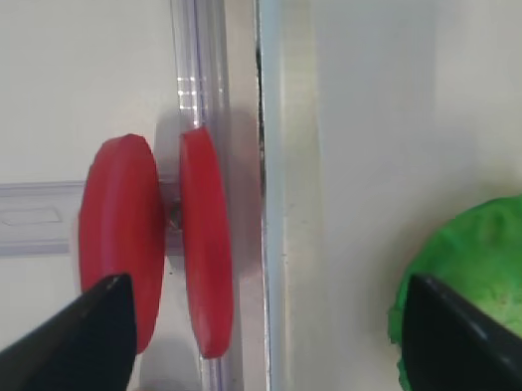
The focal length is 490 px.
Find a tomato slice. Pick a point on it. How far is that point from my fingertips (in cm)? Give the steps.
Where the fingertips would meet: pixel (269, 293), depth ≈ 12.1 cm
Tomato slice: pixel (206, 225), depth ≈ 14.7 cm
Forward = object depth - fingertip depth = 14.7 - 12.1 = 2.6 cm
Right of the fingertips ≈ -1.9 cm
Down from the fingertips ≈ -1.4 cm
Straight-line distance = √(forward² + right² + down²) = √(2.6² + (-1.9)² + (-1.4)²) = 3.5 cm
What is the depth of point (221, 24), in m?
0.208
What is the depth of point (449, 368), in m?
0.093
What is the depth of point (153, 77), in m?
0.214
